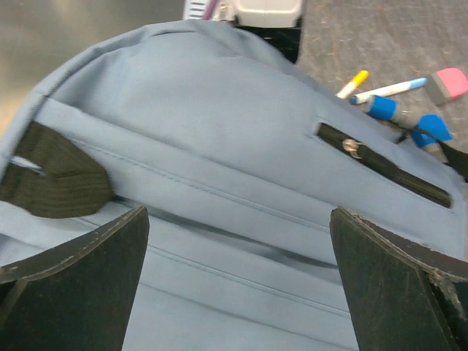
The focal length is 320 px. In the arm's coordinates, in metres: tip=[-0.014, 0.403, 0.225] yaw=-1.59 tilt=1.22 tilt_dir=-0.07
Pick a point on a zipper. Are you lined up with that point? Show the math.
Zipper: at (385, 167)
Where the gripper would land if it went straight down: (225, 236)
Gap right in the picture ~ 0.134 m
Gap up in the picture ~ 0.061 m
Picture right, in the arm's axes = (cos(yaw), sin(yaw)) = (cos(-1.59), sin(-1.59)) = (-0.019, -1.000)
Picture up, in the arm's axes = (-sin(yaw), cos(yaw)) = (1.000, -0.019)
Move = gap right * picture right + gap up * picture up = 0.134 * (-0.019, -1.000) + 0.061 * (1.000, -0.019) = (0.058, -0.135) m
New position = tip + move = (-0.014, 0.403) + (0.058, -0.135) = (0.044, 0.268) m
Distance to move = sqrt(0.058**2 + (-0.135)**2) = 0.147 m
Lined up (within 0.02 m)? 0.147 >= 0.02, so no
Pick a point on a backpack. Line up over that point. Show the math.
Backpack: at (213, 146)
Where the gripper would land if it went straight down: (225, 236)
Gap right in the picture ~ -0.012 m
Gap up in the picture ~ 0.061 m
Picture right, in the arm's axes = (cos(yaw), sin(yaw)) = (cos(-1.59), sin(-1.59)) = (-0.019, -1.000)
Picture up, in the arm's axes = (-sin(yaw), cos(yaw)) = (1.000, -0.019)
Move = gap right * picture right + gap up * picture up = -0.012 * (-0.019, -1.000) + 0.061 * (1.000, -0.019) = (0.061, 0.011) m
New position = tip + move = (-0.014, 0.403) + (0.061, 0.011) = (0.047, 0.414) m
Distance to move = sqrt(0.061**2 + 0.011**2) = 0.062 m
Already lined up (within 0.02 m)? 0.062 >= 0.02, so no
